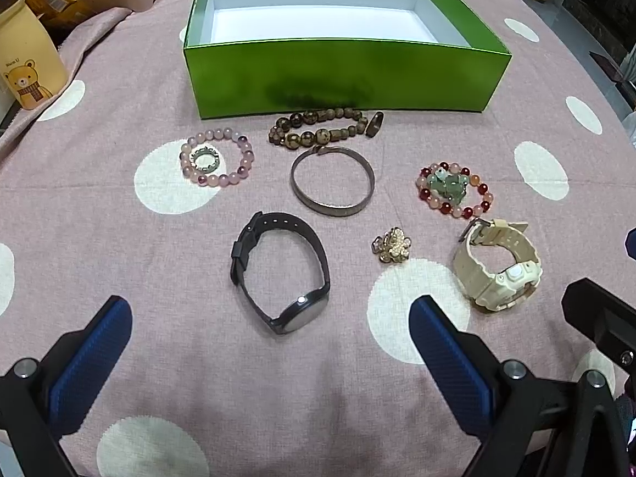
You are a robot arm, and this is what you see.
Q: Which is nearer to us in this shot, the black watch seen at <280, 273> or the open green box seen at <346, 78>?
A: black watch
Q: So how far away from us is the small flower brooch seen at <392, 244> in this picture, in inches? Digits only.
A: 8.0
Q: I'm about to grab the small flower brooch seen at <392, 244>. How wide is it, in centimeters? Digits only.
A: 2.4
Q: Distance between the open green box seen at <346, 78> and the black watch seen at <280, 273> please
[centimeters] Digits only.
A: 15.7
